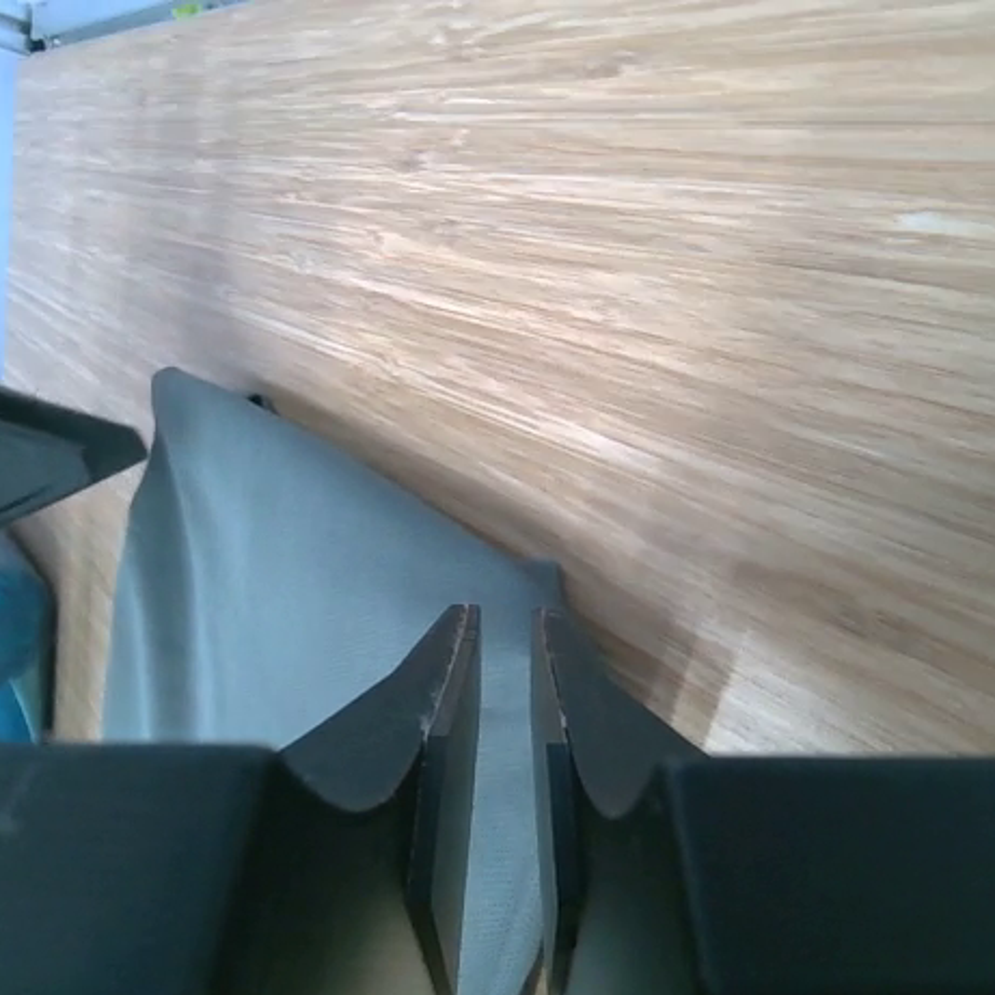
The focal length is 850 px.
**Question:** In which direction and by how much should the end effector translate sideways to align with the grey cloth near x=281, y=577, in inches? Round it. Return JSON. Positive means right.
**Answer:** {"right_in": -3}

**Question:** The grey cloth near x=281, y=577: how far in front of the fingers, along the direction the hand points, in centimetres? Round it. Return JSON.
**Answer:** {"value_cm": 7}

